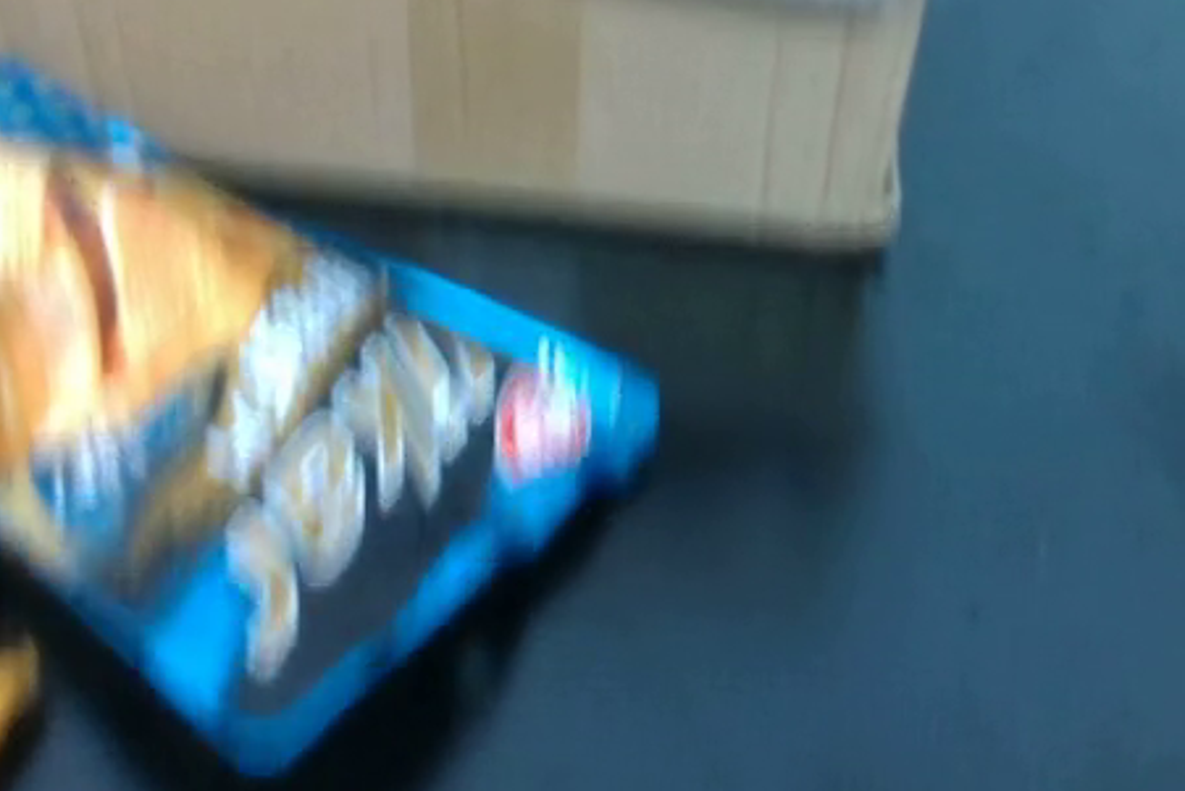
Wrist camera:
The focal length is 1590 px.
the blue chip bag overall length = 0.134 m
the blue chip bag camera depth = 0.391 m
breadth of the blue chip bag = 0.085 m
